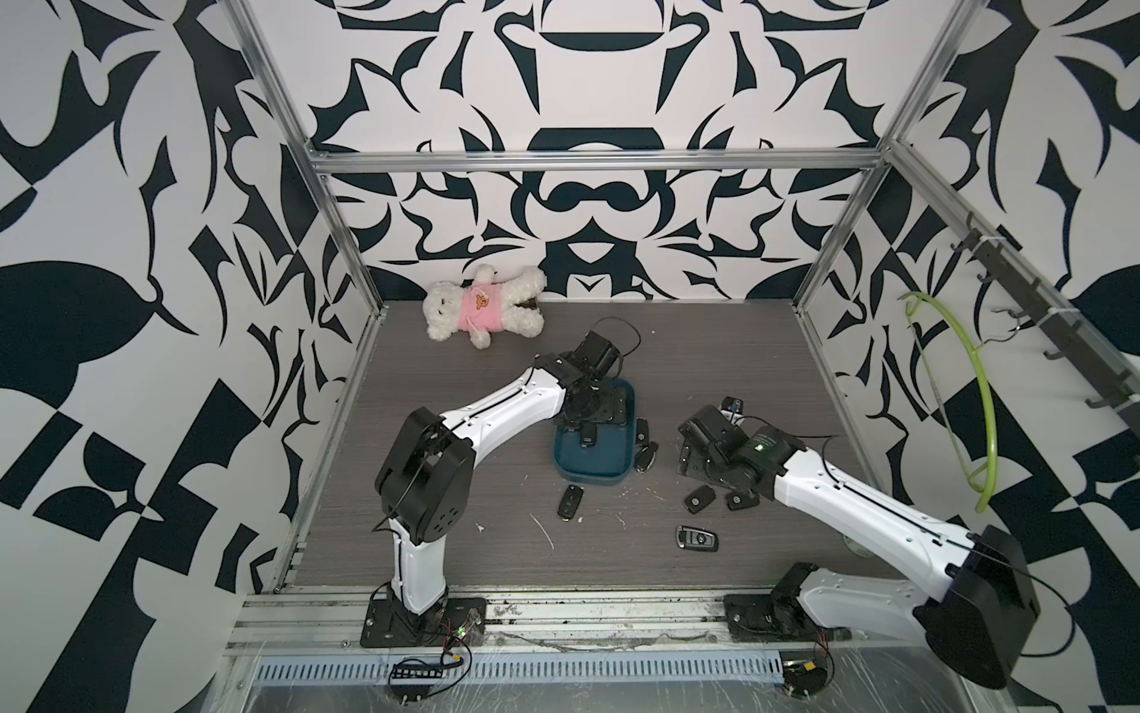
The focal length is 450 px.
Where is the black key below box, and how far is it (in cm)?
(570, 501), 86.8 cm
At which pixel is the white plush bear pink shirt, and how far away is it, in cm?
(481, 308), 110.1 cm
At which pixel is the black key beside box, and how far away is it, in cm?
(646, 454), 94.6 cm
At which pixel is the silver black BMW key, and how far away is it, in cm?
(688, 538), 82.8 cm
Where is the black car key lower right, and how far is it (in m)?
(734, 500), 0.873 m
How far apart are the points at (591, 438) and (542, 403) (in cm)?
38.9
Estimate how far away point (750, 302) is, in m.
1.26
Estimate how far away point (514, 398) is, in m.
0.57
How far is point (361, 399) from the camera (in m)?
1.03
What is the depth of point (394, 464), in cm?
50.7
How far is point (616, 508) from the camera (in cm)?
87.9
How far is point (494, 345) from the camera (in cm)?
111.8
